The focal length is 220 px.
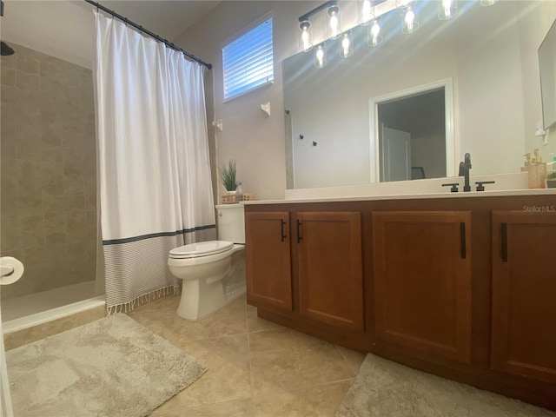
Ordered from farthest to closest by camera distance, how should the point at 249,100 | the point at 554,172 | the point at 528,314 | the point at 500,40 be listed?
the point at 249,100, the point at 500,40, the point at 554,172, the point at 528,314

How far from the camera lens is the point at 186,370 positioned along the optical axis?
106 centimetres

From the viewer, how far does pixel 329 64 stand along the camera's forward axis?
1.72 meters

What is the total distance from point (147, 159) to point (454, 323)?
2.20 meters

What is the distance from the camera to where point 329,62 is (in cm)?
172

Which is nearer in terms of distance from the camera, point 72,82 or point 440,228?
point 440,228

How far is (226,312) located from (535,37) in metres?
2.39

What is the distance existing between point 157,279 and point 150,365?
89cm

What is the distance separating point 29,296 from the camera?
1.97 m

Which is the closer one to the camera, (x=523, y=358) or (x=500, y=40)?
(x=523, y=358)

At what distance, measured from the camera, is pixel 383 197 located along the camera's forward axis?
3.31 feet

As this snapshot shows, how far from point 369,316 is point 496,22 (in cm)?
171

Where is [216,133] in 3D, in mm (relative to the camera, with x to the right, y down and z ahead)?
(-676, -830, 2457)

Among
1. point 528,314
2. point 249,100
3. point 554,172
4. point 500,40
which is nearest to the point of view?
point 528,314

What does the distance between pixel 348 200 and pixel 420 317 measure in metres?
0.59

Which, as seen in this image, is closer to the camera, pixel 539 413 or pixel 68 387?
pixel 539 413

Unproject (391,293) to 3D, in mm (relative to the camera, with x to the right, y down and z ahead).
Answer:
(511, 381, 1002)

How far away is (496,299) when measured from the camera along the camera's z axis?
0.82 metres

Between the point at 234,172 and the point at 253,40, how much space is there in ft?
4.14

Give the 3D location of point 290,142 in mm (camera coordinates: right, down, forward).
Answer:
(108, -565, 1915)

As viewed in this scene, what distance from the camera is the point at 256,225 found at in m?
1.43

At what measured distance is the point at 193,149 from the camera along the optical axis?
7.25 ft

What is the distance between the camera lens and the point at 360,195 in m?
1.55
